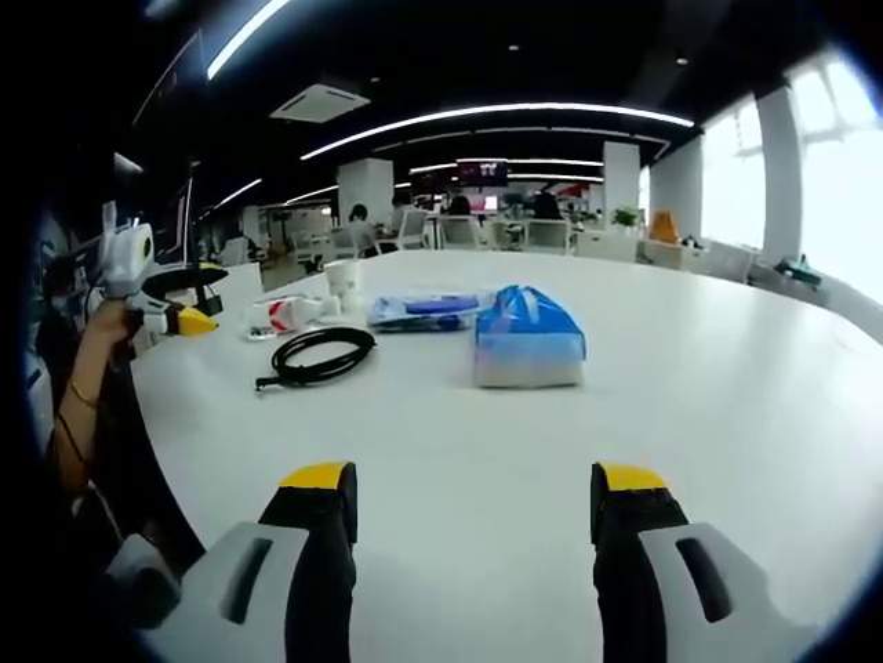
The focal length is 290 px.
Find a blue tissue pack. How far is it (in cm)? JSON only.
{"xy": [529, 339], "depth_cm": 25.8}
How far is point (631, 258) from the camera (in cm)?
292.0
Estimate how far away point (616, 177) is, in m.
4.403
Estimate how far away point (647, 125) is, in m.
3.198
